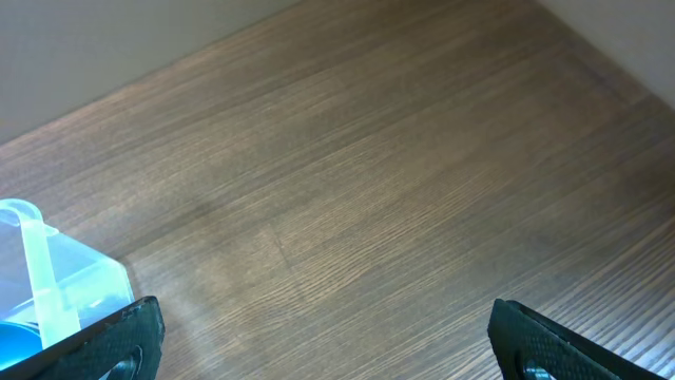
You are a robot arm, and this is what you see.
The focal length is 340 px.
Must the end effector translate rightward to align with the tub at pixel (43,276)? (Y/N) N
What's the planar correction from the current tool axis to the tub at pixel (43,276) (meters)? Left: 0.201 meters / down: 0.080 meters
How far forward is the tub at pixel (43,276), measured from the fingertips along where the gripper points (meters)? Approx. 0.114 meters
